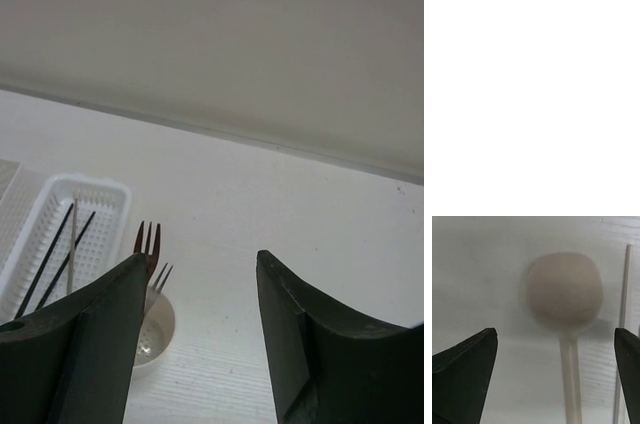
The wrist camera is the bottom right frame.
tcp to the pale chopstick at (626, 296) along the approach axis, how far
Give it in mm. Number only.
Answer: 20
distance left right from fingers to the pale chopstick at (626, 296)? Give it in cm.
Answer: right by 4
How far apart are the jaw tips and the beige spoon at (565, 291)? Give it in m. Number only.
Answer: 0.03
